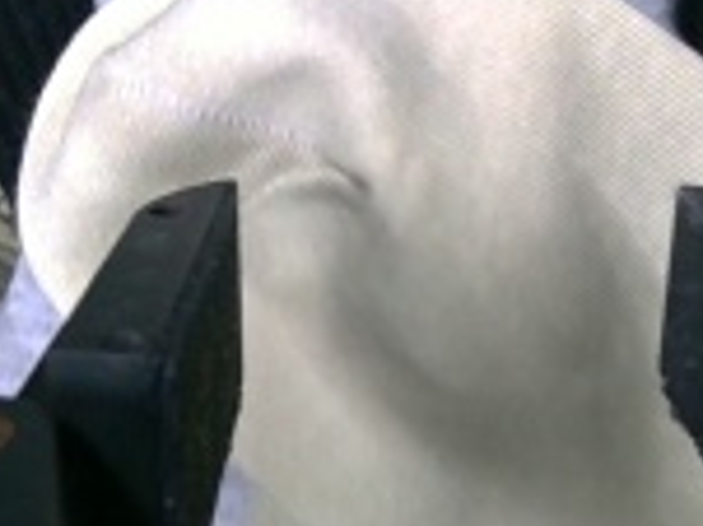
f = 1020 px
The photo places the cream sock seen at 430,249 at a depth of 117mm.
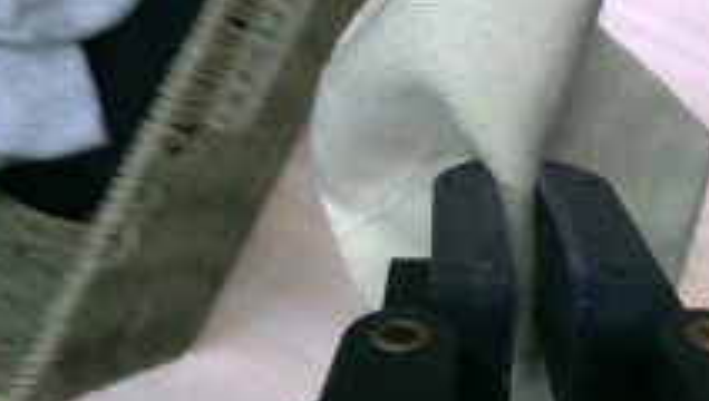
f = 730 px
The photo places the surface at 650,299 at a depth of 74mm.
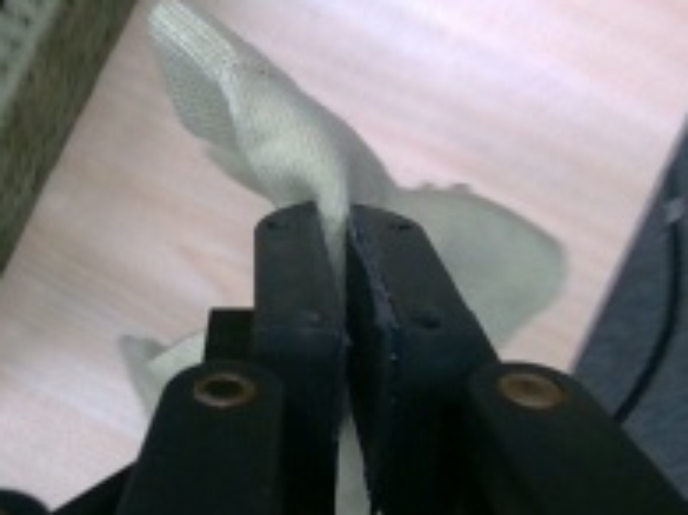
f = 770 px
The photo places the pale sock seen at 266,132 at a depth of 141mm.
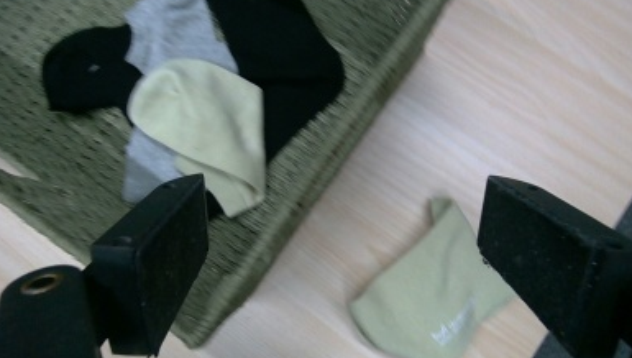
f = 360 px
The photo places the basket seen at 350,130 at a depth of 181mm.
